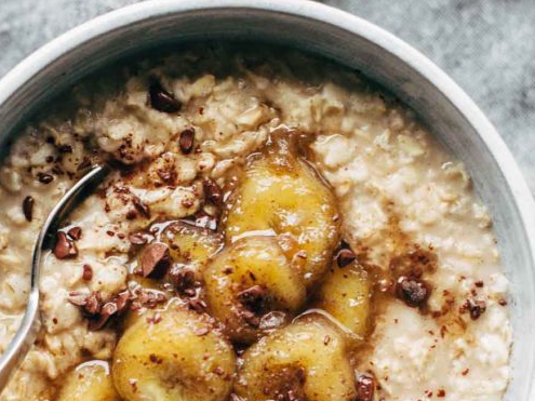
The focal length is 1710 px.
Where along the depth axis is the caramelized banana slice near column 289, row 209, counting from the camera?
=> 41.8 cm
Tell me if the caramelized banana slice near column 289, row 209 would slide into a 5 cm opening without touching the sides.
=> Yes
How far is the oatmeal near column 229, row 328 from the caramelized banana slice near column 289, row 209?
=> 3.2 cm
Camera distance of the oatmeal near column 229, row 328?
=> 41.9 cm
